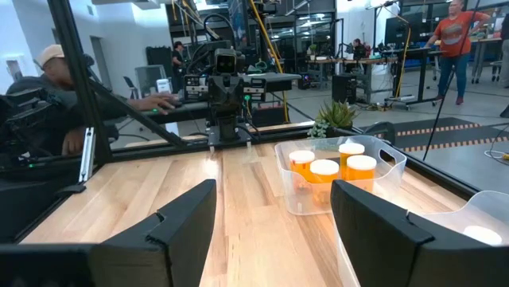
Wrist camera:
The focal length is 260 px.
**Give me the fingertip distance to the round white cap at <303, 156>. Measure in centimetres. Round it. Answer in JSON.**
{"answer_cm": 36}

